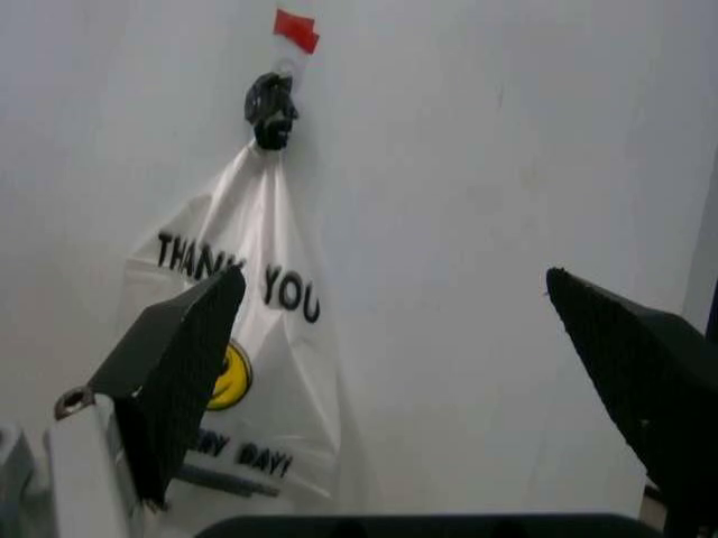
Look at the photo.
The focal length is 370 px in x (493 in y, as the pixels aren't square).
From where this photo was taken, how far away is the spot at <669, 59>?
A: 4275 mm B: 1976 mm C: 913 mm D: 422 mm
Answer: D
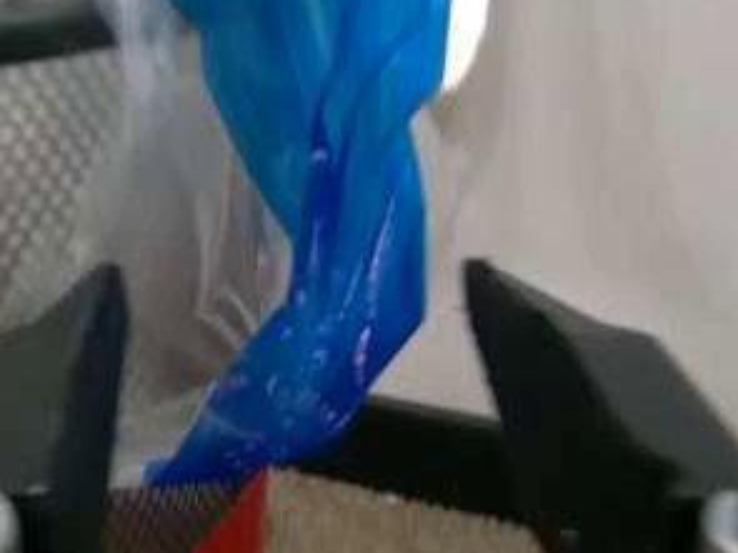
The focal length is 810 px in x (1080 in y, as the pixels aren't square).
From where this photo was taken, how far away is the spot at <431, 494>?
A: 149 mm B: 277 mm C: 963 mm D: 517 mm
Answer: D
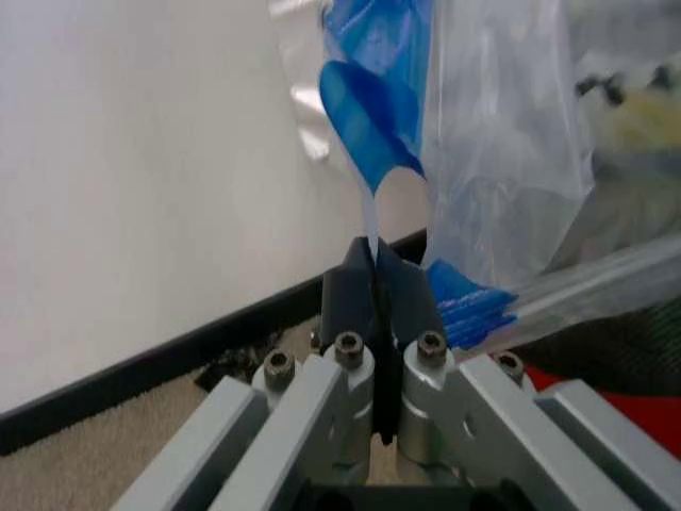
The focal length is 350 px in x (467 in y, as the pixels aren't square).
From where this photo was taken, how far away is the spot at <98, 26>?
A: 235 mm B: 542 mm C: 357 mm
Answer: C
